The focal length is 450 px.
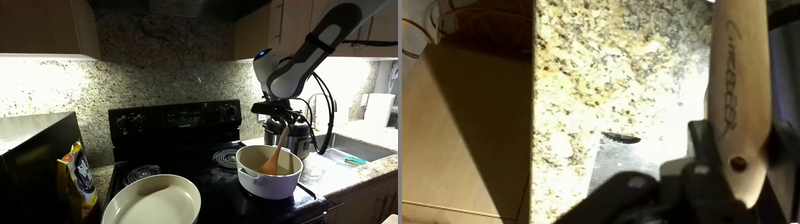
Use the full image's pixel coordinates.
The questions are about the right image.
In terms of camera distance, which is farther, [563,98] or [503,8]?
[503,8]

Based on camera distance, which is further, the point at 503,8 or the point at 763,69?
the point at 503,8

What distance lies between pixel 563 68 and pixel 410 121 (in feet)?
3.652

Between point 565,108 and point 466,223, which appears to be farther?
point 466,223

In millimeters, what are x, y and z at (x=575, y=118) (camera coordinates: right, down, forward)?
(-34, 10, 636)

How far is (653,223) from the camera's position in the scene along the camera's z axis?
117 millimetres

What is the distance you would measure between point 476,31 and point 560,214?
107.1cm

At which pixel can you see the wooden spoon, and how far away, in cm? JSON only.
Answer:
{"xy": [739, 35], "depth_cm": 15.9}

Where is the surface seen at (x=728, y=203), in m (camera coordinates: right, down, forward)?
(0.029, 0.021, 0.101)

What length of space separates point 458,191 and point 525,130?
290mm

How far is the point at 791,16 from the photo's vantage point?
405 millimetres

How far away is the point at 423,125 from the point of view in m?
1.516

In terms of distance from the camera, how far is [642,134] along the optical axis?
64.3 centimetres

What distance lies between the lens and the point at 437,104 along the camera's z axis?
157.5 centimetres

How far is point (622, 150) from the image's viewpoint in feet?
2.803

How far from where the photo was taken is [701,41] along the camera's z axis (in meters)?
0.484

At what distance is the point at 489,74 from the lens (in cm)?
168.7
